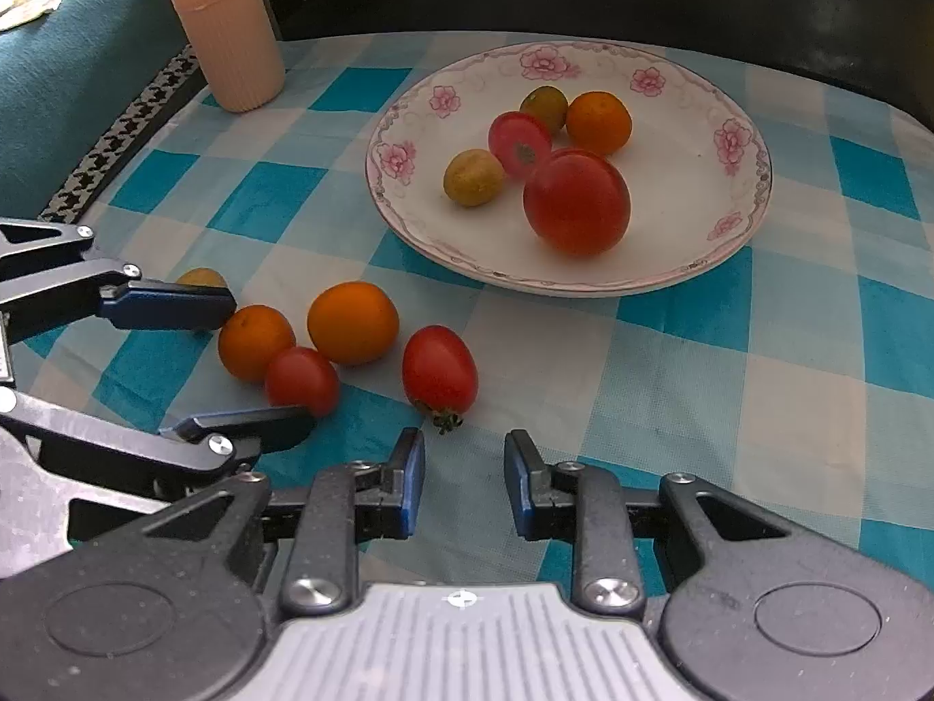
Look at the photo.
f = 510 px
Measured in real life, the narrower of the yellow-green fruit located at (475, 172) and the round red tomato located at (577, 203) is the yellow-green fruit.
The vertical direction in the picture that takes the large tomato located at (437, 363) to the yellow-green fruit located at (475, 172) is up.
For the round red tomato located at (577, 203) versus the oval orange fruit located at (350, 320) in the camera frame, the vertical direction is up.
In this photo, the way the oval orange fruit located at (350, 320) must go, left or right, to reach the round red tomato located at (577, 203) is right.
